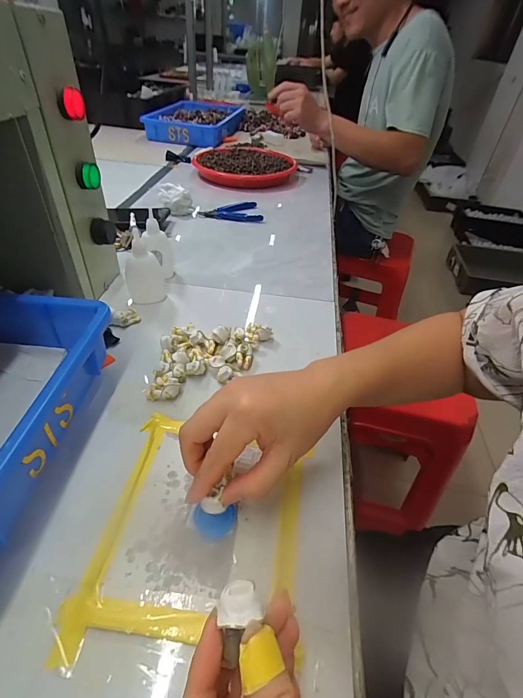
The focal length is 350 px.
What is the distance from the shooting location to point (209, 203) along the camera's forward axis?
0.849m

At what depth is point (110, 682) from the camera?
0.647 feet

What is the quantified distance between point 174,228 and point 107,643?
600mm

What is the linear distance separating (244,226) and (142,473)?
508mm

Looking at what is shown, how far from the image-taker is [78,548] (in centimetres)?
24.5

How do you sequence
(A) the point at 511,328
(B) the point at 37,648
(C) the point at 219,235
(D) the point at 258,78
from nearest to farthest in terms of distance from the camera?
(B) the point at 37,648, (A) the point at 511,328, (C) the point at 219,235, (D) the point at 258,78

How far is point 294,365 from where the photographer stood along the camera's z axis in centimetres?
39.6

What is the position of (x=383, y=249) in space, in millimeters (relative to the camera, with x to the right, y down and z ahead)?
(422, -344, 1214)

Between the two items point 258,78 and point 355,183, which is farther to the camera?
point 258,78

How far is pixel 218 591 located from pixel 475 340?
27.7 centimetres

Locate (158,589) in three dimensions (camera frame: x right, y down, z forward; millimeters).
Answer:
(-65, 152, 226)

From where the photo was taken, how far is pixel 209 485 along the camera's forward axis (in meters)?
0.239

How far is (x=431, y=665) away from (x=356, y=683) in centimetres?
8.5

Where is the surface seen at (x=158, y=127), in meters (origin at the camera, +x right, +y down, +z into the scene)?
(-0.323, -0.698, 1.091)

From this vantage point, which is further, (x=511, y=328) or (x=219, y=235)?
(x=219, y=235)

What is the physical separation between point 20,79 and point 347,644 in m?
0.477

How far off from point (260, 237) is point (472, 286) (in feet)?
6.083

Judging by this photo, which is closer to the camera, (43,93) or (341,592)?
(341,592)

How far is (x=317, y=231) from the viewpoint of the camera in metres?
0.684

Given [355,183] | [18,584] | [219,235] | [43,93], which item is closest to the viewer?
[18,584]

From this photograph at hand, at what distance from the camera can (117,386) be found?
0.351 m

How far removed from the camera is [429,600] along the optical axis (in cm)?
29.5

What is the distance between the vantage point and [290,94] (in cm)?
84.2
